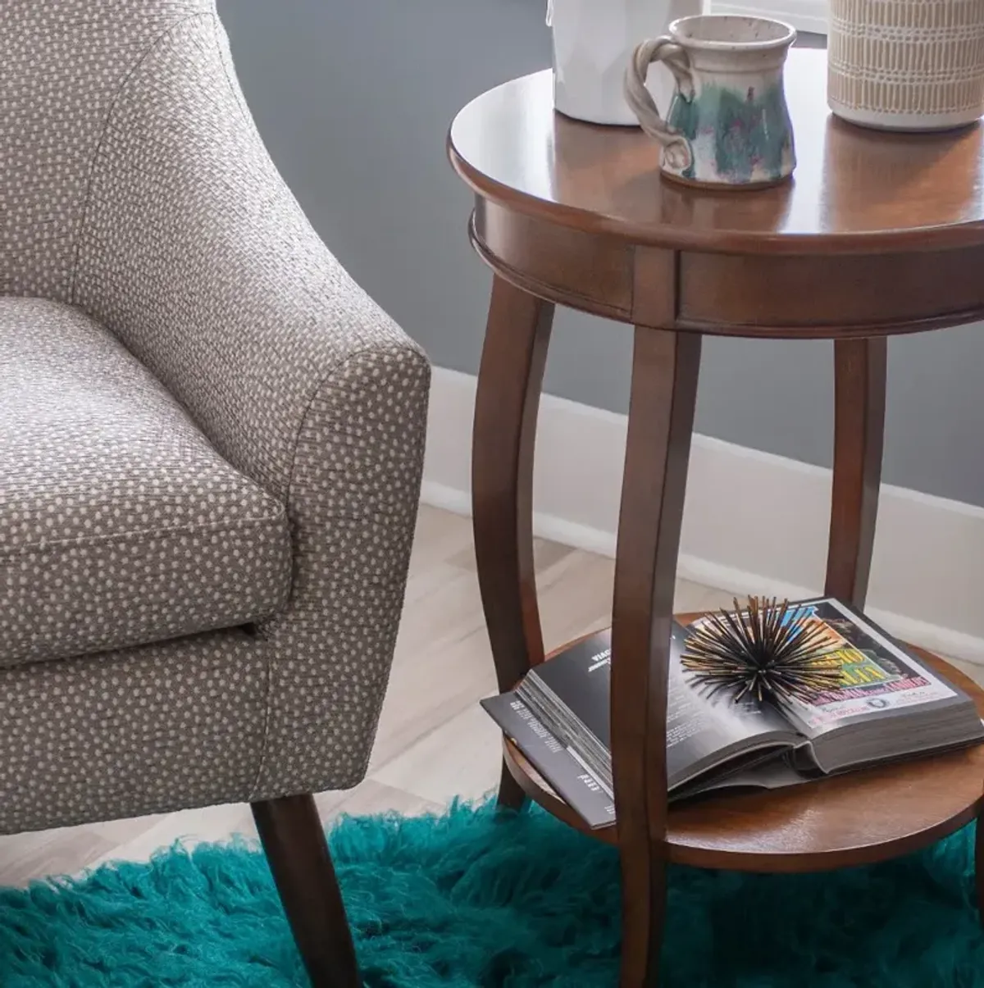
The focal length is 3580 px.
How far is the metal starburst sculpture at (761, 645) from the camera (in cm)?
297.0
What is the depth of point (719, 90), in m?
2.628
